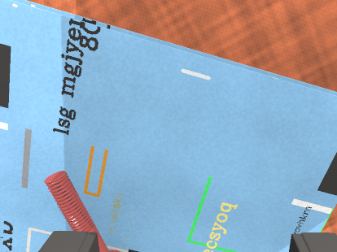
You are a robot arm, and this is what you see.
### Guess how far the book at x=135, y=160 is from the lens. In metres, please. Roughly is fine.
About 0.09m

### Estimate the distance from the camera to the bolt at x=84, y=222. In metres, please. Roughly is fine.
About 0.09m

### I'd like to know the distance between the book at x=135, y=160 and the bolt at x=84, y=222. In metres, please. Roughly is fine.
About 0.02m

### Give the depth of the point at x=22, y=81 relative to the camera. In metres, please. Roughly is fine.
About 0.08m

